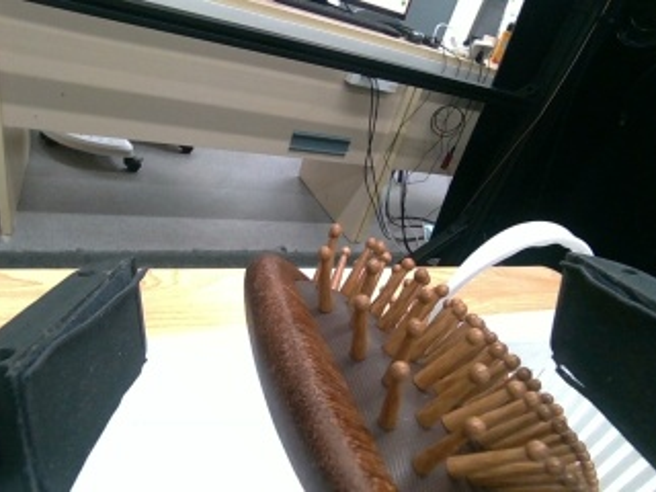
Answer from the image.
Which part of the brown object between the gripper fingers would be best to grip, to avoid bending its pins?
Its smooth, solid rim

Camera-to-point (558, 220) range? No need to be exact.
5 feet

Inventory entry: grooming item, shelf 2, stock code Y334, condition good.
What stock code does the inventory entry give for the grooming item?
The stock code given is Y334.

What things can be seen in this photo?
A wooden-pinned brush, a white curved handle, two dark gripper fingers, a light wood surface, a desk and some hanging cables.

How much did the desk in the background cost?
Can't tell from the photo

